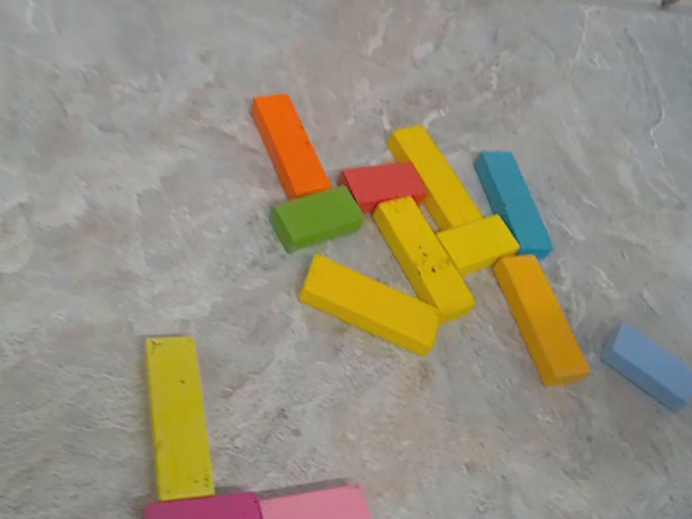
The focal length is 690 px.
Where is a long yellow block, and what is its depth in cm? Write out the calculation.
Position in the image: (354, 298)
Edges: (306, 276), (436, 335)
Span in the image = √((436 − 306)² + (335 − 276)²) = 143 px
Actual span ≈ 8.8 cm
Depth = focal length × actual span ÷ span in the image = 690 × 8.8 ÷ 143 = 42.5 cm
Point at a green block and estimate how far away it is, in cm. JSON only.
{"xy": [320, 216], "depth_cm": 45.7}
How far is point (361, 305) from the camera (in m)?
0.43
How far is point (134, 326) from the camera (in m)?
0.40
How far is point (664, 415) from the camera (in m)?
0.46
